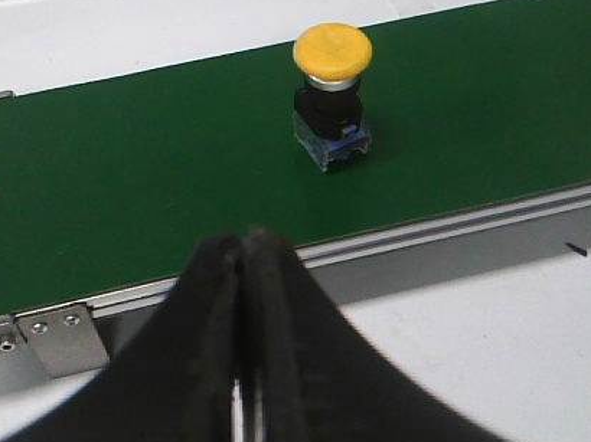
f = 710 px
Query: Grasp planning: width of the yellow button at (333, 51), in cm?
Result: About 3.6 centimetres, judging by the image.
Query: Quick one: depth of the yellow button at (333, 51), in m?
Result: 0.330 metres.
